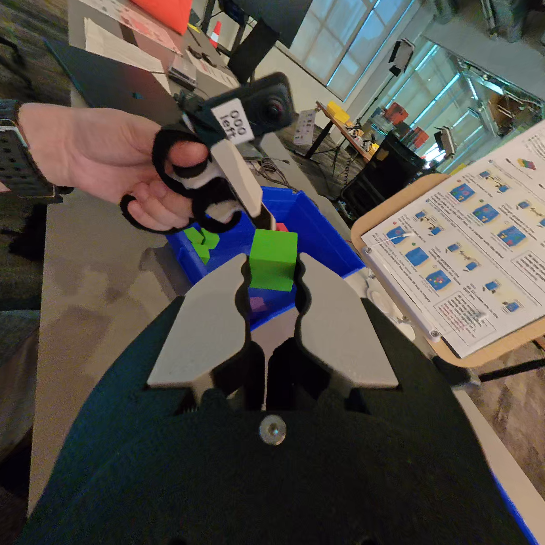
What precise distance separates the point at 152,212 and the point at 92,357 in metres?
0.16

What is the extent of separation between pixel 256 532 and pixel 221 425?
0.71 inches

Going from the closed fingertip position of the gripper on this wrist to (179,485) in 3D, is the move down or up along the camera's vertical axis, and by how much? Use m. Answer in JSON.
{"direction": "down", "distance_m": 0.047}

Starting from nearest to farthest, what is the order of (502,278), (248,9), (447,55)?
1. (502,278)
2. (248,9)
3. (447,55)

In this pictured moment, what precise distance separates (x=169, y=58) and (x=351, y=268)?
1.17 meters

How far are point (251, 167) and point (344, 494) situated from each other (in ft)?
2.61

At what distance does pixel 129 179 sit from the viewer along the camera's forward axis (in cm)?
19.9

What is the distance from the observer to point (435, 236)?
1.474 ft

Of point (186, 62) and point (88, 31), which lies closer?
point (88, 31)

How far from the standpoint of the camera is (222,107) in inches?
8.63

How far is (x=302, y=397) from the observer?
29.6 cm

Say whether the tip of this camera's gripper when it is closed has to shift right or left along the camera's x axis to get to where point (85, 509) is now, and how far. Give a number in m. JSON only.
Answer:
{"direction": "left", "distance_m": 0.032}

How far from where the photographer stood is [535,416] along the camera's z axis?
96.07 inches

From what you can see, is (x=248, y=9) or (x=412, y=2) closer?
(x=248, y=9)

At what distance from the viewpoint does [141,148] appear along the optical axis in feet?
0.57

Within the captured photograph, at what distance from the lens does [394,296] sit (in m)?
0.45

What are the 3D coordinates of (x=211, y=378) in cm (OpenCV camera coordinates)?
(-1.7, 3.0, 6.5)

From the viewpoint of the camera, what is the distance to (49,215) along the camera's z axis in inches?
11.12

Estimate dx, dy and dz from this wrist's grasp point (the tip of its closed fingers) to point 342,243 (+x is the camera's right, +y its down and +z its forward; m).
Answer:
(0.136, -0.049, 0.302)

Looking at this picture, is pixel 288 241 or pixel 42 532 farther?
pixel 288 241

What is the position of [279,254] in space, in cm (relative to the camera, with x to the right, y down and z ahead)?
(0.4, -0.9, 12.2)

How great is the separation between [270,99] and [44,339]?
0.31 m

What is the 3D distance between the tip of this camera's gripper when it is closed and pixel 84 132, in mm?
175

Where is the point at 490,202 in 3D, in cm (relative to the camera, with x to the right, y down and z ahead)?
(41.3, -13.3, 43.4)

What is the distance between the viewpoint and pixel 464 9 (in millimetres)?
4057

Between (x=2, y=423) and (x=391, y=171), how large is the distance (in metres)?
2.34

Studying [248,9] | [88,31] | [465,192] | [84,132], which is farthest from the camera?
[248,9]
